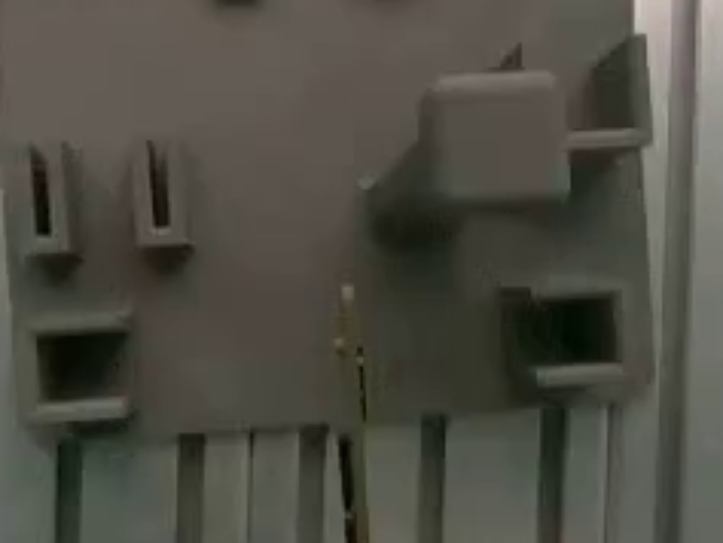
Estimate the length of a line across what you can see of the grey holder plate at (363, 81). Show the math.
Physical size: about 20.0 cm
Edges: (0, 110), (642, 60)
Size in pixels = sqrt((642 - 0)^2 + (110 - 60)^2) = 644 px
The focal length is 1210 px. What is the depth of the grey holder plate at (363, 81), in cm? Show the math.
Depth = focal length * physical size / size in pixels = 1210 * 20.0 / 644 = 37.6 cm
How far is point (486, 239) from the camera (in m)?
0.392
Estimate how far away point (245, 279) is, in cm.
39.0
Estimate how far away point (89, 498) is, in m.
0.395
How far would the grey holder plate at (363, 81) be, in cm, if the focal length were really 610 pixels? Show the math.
Depth = focal length * physical size / size in pixels = 610 * 20.0 / 644 = 18.9 cm
